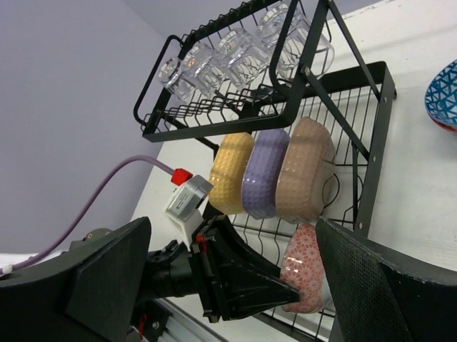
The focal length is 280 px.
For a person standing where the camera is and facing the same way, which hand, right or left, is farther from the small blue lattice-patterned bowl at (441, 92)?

left

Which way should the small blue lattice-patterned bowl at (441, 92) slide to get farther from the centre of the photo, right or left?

right

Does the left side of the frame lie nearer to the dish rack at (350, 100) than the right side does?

no

